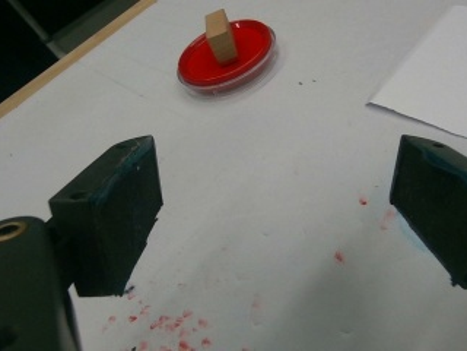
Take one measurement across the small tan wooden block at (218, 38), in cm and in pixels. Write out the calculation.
Real size: about 1.8 cm
Endpoints: (208, 42), (233, 34)
Size in the image = sqrt((233 - 208)^2 + (42 - 34)^2) = 26 px
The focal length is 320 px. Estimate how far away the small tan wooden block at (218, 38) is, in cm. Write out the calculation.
Depth = focal length * real size / size in the image = 320 * 1.8 / 26 = 22.2 cm
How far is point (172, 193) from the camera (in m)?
0.188
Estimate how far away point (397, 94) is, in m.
0.180
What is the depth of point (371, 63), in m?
0.203
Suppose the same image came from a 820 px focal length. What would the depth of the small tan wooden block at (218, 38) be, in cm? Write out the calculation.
Depth = focal length * real size / size in the image = 820 * 1.8 / 26 = 56.8 cm
